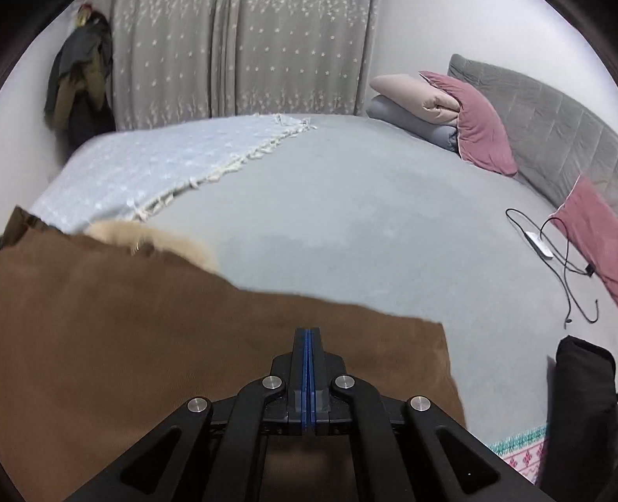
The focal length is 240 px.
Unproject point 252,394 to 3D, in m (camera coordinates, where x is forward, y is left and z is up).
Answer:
(0.067, 0.019, -0.046)

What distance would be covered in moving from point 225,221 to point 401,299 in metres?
0.249

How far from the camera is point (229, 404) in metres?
0.066

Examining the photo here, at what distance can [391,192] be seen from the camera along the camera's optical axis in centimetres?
45.0

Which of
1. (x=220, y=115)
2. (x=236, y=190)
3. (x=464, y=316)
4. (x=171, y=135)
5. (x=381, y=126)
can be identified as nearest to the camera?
(x=464, y=316)

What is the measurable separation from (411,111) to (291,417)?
3.927ft

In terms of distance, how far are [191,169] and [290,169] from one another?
0.210 m

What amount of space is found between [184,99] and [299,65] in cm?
89.9

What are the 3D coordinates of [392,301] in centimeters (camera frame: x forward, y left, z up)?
(24.8, -9.1, -5.4)

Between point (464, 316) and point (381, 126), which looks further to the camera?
point (381, 126)

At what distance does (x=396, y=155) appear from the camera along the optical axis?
65.7cm

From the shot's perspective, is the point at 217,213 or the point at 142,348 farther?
the point at 217,213

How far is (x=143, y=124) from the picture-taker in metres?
1.276

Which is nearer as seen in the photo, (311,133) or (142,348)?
(142,348)

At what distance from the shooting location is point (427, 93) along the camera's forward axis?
2.563ft

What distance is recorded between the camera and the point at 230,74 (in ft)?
4.384

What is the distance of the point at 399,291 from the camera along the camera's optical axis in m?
0.260

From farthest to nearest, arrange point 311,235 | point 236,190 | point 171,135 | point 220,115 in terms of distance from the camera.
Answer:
point 220,115 → point 171,135 → point 236,190 → point 311,235

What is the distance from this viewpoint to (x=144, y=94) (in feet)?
3.742

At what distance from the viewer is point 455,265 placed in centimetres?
30.5

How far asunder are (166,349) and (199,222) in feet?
0.720

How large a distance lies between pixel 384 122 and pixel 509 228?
2.979 ft

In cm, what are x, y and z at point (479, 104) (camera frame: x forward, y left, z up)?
(75.4, -77.3, 69.6)
